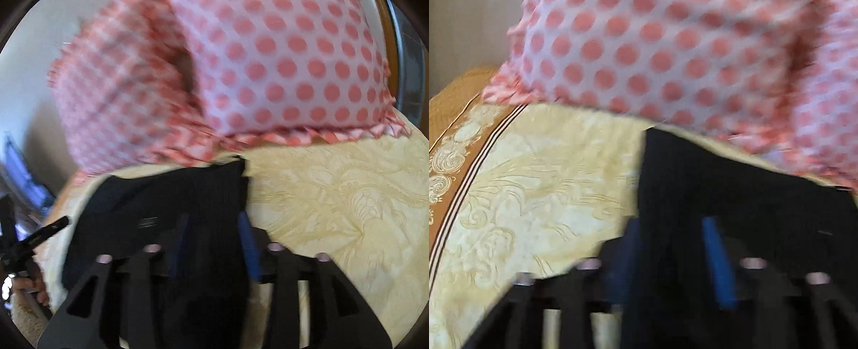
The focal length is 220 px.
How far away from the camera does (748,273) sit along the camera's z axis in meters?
0.07

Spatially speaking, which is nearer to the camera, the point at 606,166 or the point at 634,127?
the point at 606,166

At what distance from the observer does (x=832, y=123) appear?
27.6 centimetres

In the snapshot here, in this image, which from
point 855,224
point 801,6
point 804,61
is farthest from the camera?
point 804,61

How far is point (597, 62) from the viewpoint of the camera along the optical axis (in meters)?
0.25

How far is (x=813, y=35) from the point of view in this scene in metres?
0.26

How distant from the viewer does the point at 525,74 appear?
0.28 m

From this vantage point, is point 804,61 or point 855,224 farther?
point 804,61

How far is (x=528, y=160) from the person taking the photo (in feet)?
0.69

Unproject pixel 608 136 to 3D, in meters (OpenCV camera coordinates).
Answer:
(-0.043, -0.045, 0.258)

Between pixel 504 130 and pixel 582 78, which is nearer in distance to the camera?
pixel 504 130

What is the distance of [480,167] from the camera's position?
19.0 centimetres

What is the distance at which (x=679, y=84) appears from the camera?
26.5 cm

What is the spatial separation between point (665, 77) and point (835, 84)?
11.92 inches

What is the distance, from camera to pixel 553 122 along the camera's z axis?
10.21 inches

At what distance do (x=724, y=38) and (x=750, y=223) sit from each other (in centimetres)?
22.9

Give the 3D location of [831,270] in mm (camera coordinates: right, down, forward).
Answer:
(177, 97, 141)

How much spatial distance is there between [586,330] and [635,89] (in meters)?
0.27

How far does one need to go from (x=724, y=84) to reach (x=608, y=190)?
7.93 inches

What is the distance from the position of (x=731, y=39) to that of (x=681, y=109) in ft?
0.39

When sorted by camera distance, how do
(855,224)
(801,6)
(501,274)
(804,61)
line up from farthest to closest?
(804,61) → (801,6) → (855,224) → (501,274)

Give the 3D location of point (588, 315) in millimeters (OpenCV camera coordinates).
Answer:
(-18, 43, 58)

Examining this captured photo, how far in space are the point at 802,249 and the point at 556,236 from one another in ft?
0.70
